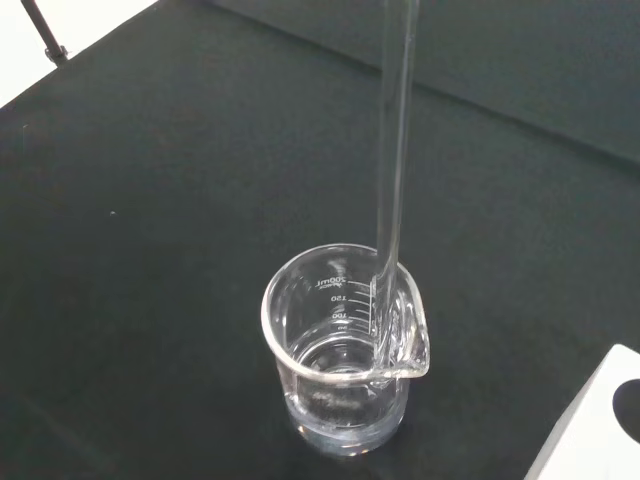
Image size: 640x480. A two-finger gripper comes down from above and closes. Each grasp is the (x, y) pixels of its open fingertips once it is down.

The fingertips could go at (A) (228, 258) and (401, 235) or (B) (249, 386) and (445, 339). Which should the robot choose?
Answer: B

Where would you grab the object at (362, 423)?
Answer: [[246, 343], [444, 335]]

